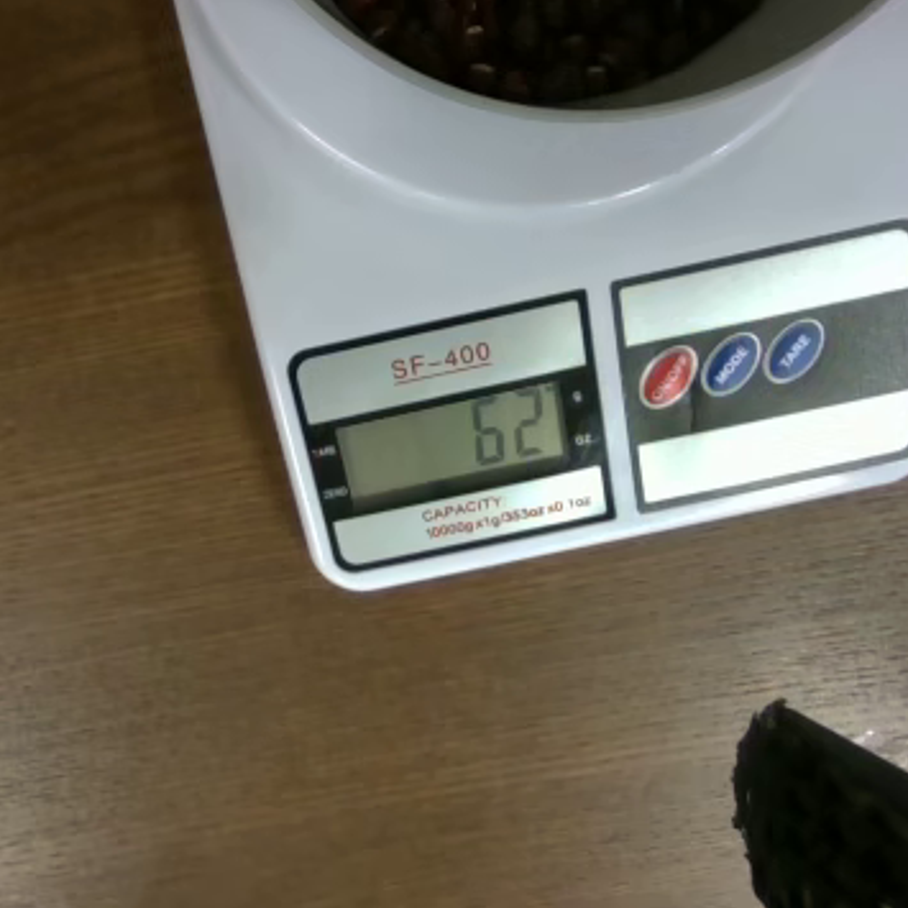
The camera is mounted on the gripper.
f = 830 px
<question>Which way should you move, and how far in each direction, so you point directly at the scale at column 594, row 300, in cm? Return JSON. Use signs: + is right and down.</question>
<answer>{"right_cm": 5.1, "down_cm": -2.1}</answer>
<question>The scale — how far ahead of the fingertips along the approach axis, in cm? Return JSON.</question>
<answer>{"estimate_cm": 10.9}</answer>
